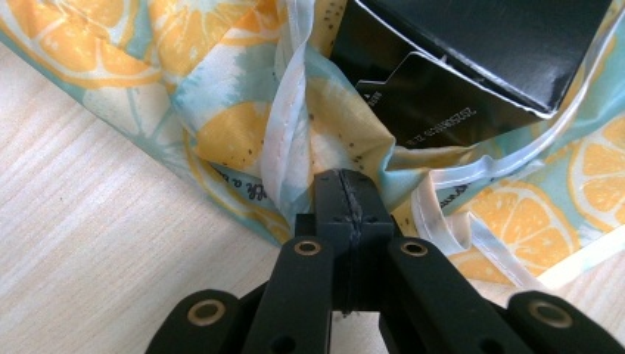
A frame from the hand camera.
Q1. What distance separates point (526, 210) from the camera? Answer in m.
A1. 0.122 metres.

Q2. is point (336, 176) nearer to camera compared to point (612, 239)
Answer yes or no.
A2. Yes.

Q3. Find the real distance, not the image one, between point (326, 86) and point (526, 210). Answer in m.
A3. 0.091 metres.

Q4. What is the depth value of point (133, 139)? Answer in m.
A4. 0.111 metres.

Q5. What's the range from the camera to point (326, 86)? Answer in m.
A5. 0.105 metres.

